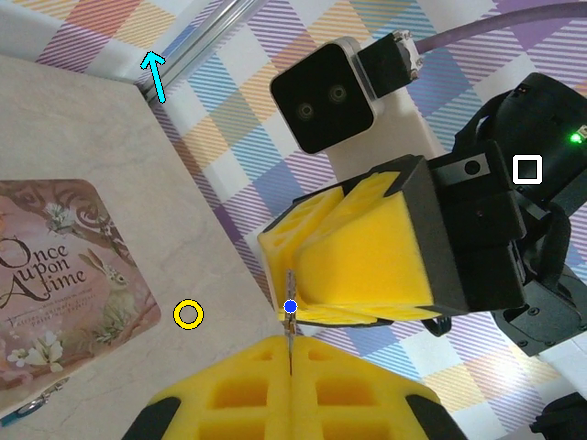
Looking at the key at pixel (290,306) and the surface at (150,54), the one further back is the surface at (150,54).
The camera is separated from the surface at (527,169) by 0.194 m.
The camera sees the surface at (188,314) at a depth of 0.535 m.
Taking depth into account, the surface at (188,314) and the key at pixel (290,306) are 0.480 m apart.
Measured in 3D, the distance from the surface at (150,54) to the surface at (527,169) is 0.715 m.
